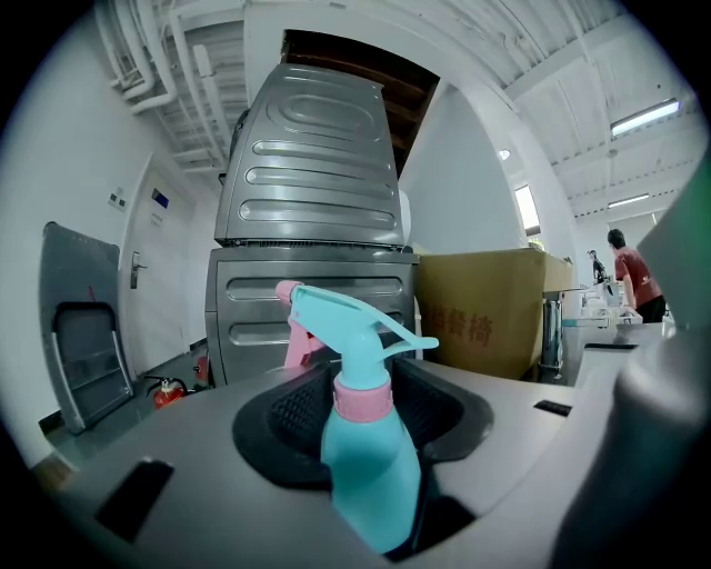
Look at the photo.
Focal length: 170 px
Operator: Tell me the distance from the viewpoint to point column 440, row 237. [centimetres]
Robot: 126.5
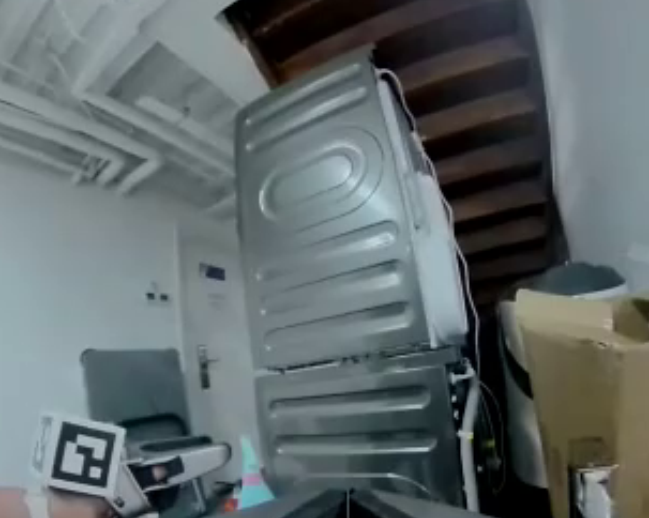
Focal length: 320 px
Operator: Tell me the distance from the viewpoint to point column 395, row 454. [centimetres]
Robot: 58.9
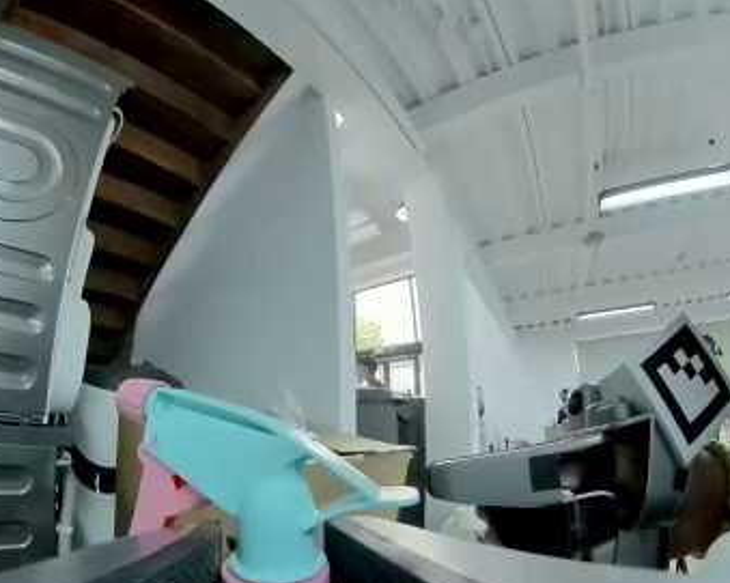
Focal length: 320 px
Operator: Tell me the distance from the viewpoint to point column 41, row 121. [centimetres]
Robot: 42.8
